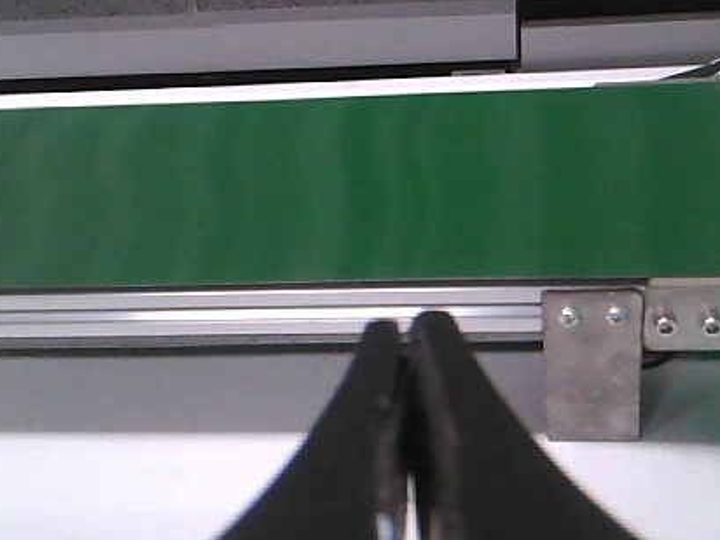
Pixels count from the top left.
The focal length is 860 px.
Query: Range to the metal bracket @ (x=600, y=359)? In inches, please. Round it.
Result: 12 in.
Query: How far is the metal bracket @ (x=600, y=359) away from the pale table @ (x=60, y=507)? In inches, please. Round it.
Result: 8 in.
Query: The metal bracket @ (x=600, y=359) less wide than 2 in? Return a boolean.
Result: True
